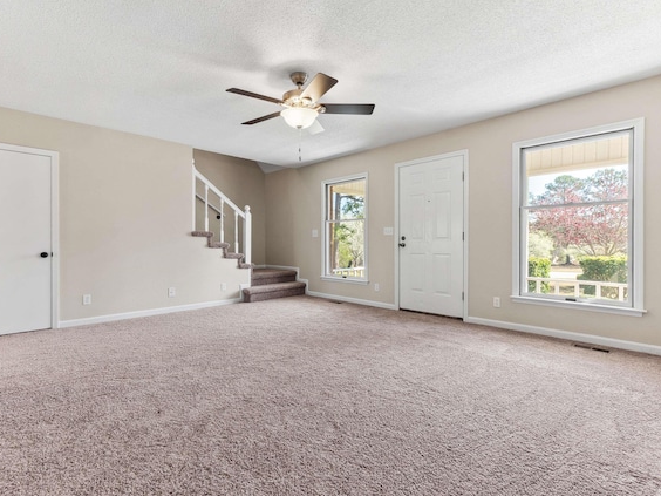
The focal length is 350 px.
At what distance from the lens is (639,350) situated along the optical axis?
3315mm

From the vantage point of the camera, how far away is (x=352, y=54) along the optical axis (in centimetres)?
275

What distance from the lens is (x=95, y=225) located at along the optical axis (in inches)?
170

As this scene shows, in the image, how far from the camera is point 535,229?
406cm

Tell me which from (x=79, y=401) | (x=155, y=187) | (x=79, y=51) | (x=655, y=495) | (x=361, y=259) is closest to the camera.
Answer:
(x=655, y=495)

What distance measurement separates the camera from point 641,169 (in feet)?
10.7

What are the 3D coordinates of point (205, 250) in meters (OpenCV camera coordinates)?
(-1.95, 0.04, 5.43)

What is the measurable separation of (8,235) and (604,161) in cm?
628

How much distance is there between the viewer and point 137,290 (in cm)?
470

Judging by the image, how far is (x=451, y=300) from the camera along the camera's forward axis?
4704 mm

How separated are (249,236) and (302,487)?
496 cm

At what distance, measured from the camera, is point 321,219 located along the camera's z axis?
6381 millimetres

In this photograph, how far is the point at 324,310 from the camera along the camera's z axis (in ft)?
17.2

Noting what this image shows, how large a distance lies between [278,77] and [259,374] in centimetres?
250

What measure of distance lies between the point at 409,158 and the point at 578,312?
9.18ft

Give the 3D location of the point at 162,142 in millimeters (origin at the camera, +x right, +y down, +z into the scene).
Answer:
(-2391, -1496, 4933)

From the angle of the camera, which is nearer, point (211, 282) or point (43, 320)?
point (43, 320)

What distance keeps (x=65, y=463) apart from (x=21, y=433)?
49 centimetres

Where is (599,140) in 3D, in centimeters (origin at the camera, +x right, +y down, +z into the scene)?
(268, -108, 360)

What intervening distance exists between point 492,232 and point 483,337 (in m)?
1.27

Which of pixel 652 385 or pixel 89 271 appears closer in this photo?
pixel 652 385

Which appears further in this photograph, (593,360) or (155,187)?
(155,187)

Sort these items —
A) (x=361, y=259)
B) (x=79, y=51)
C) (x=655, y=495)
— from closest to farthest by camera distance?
(x=655, y=495) < (x=79, y=51) < (x=361, y=259)
